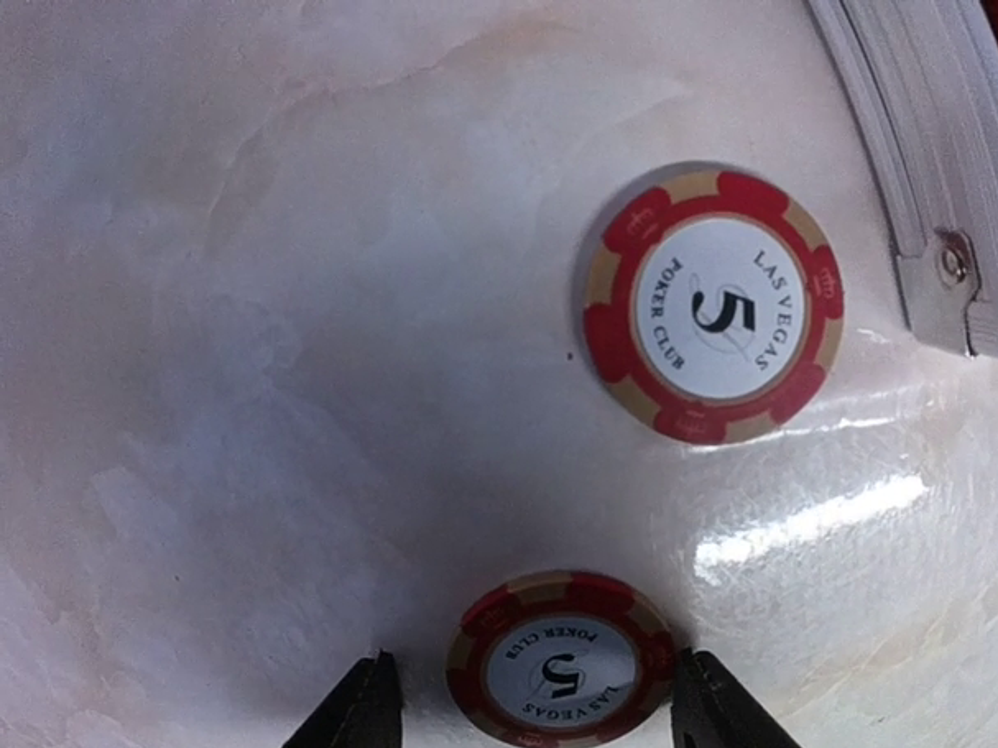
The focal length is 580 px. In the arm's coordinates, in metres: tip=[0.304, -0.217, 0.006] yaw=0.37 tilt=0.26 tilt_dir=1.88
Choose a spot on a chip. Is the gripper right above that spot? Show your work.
Chip: pixel (561, 664)
Going straight down, the gripper lands at: (535, 682)
Offset right in the image ≈ 0.004 m
Offset up in the image ≈ 0.005 m
Image right, in the arm's axes = (cos(yaw), sin(yaw)) = (cos(0.37), sin(0.37)) = (0.932, 0.362)
Image up, in the arm's axes = (-sin(yaw), cos(yaw)) = (-0.362, 0.932)
Move = offset right × image right + offset up × image up = 0.004 × (0.932, 0.362) + 0.005 × (-0.362, 0.932) = (0.002, 0.006) m
New position = tip + move = (0.304, -0.217) + (0.002, 0.006) = (0.306, -0.211) m
Distance to move = √(0.002² + 0.006²) = 0.006 m
Lined up (within 0.02 m)? 0.006 < 0.02, so yes
